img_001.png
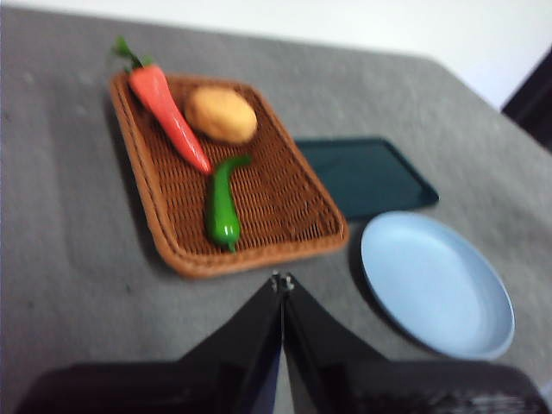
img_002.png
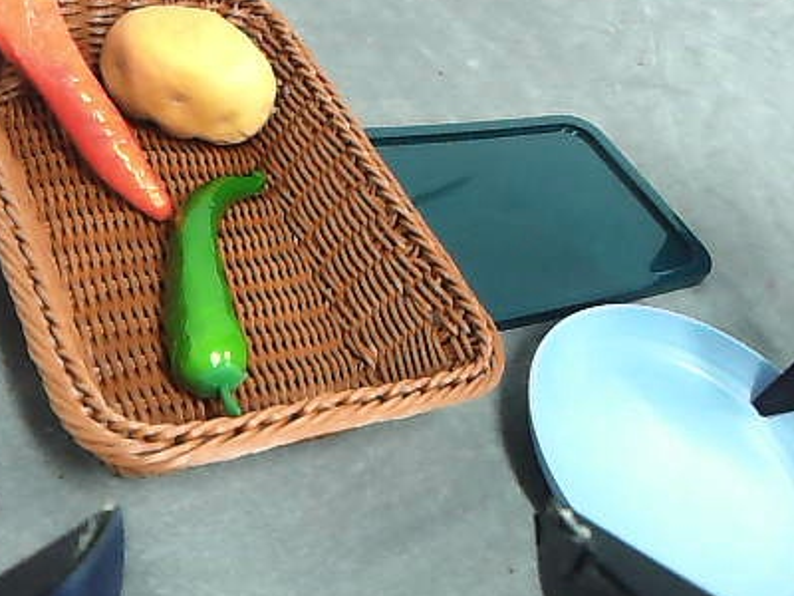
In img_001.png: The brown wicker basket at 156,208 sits 33.8 cm from the camera.
